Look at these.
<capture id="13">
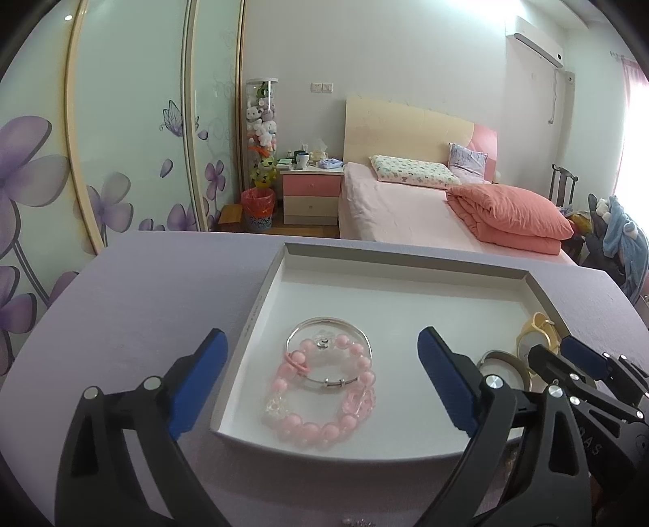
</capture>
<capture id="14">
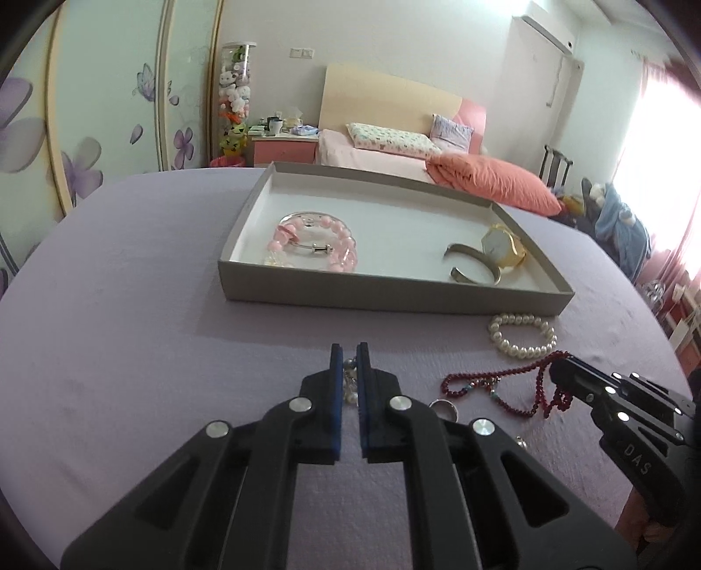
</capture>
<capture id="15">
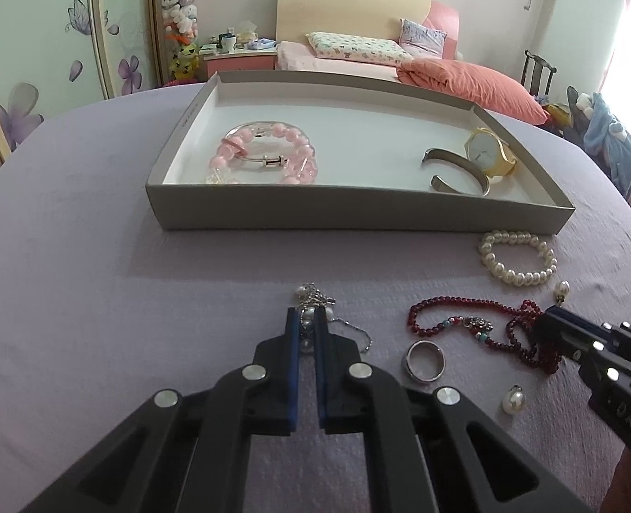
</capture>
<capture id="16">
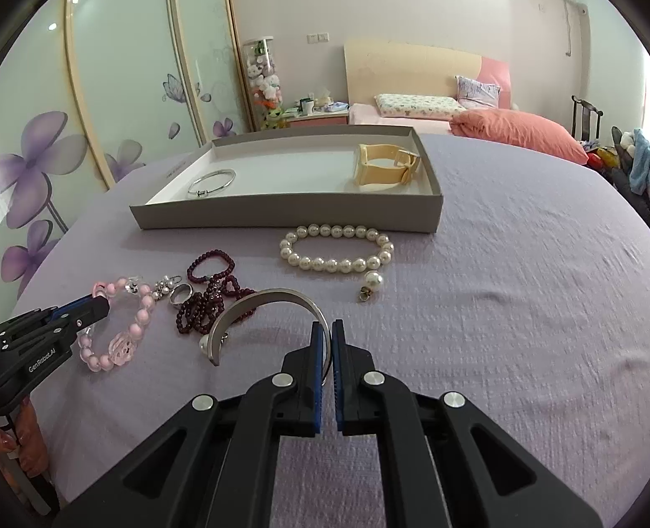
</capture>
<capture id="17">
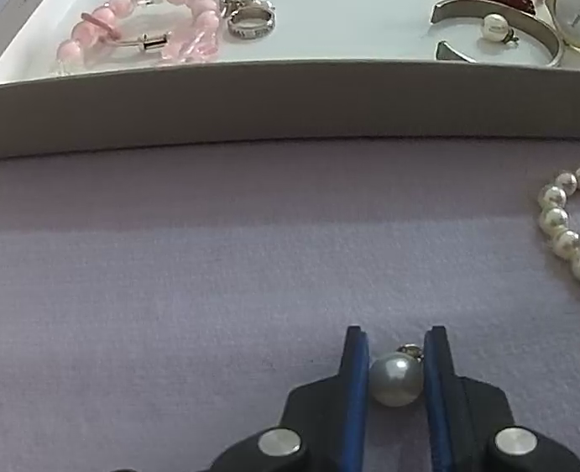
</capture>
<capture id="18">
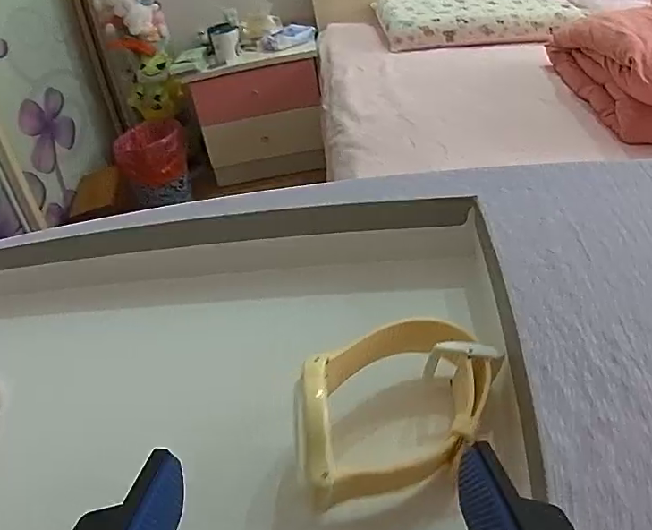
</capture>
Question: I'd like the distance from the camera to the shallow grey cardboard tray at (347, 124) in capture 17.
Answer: 0.17 metres

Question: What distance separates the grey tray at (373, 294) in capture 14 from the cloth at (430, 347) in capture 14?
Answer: 0.06 metres

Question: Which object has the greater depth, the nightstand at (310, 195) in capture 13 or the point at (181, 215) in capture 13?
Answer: the nightstand at (310, 195) in capture 13

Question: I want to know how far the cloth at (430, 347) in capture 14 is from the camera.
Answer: 0.18 metres

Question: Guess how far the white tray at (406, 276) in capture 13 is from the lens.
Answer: 0.27 metres

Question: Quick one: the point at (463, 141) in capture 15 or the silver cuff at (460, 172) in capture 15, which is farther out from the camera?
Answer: the point at (463, 141) in capture 15

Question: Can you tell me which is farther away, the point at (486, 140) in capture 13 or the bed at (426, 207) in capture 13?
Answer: the point at (486, 140) in capture 13

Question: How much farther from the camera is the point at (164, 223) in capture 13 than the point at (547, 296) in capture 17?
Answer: 0.89 metres

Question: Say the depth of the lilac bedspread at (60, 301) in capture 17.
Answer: 0.14 metres

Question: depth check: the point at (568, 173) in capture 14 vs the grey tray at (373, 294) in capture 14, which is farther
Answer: the point at (568, 173) in capture 14

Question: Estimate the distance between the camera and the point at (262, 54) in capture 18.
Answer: 1.78 metres

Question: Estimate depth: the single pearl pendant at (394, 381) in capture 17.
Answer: 0.12 metres

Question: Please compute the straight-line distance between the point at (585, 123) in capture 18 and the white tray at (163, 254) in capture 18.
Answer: 1.08 metres

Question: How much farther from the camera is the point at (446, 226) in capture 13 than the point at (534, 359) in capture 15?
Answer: 1.02 metres

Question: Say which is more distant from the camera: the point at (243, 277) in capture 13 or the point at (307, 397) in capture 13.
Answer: the point at (243, 277) in capture 13

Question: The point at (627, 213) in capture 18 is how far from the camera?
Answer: 0.29 metres

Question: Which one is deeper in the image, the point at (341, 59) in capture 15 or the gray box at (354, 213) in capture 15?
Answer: the point at (341, 59) in capture 15

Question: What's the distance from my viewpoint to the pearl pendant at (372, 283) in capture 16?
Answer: 0.16 metres

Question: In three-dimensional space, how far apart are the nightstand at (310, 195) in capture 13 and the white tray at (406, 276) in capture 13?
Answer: 1.66 metres

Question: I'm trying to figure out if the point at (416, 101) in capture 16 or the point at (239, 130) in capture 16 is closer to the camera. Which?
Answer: the point at (416, 101) in capture 16

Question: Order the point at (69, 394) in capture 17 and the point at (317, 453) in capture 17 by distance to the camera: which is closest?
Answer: the point at (317, 453) in capture 17

